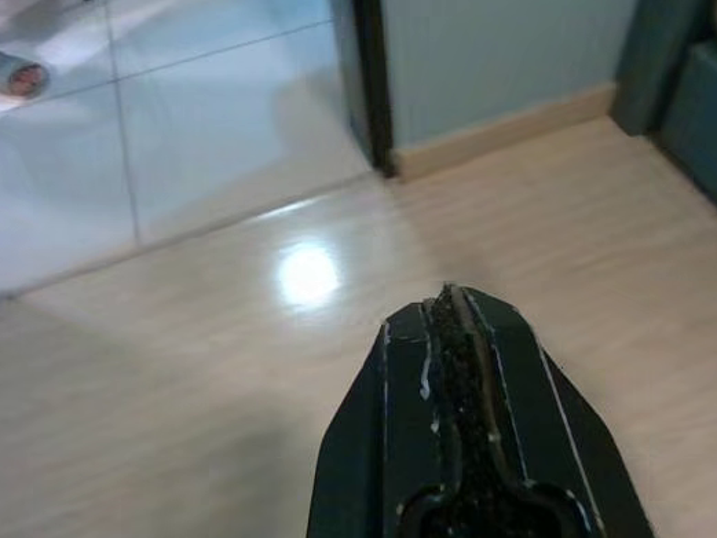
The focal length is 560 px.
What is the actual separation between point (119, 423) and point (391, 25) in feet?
2.23

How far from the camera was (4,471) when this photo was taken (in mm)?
844

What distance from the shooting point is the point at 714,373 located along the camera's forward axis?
752 mm

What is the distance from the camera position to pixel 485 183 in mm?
946

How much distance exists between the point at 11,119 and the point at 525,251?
1.08 m

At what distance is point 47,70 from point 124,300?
703 millimetres

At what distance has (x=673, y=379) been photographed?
75.3 centimetres

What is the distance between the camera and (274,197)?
3.256 feet

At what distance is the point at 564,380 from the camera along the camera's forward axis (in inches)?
2.82

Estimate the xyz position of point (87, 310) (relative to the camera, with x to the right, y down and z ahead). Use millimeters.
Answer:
(-429, 66, 916)

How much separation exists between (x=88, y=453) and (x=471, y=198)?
2.291ft

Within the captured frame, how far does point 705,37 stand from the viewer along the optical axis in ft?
2.63

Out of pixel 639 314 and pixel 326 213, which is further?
pixel 326 213

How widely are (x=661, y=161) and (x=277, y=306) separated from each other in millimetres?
686

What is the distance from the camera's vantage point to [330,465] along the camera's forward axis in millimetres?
68

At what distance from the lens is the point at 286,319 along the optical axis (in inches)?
33.88

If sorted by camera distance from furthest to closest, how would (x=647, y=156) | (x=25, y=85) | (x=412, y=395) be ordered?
(x=25, y=85), (x=647, y=156), (x=412, y=395)

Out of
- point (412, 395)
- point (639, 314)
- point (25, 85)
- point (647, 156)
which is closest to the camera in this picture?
point (412, 395)

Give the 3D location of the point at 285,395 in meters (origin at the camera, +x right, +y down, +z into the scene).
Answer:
(-0.103, 0.180, 0.810)

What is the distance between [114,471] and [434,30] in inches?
30.00

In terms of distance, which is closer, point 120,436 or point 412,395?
point 412,395

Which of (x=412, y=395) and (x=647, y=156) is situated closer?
(x=412, y=395)

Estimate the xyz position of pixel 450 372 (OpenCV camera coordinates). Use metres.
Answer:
(0.012, 0.014, 0.073)
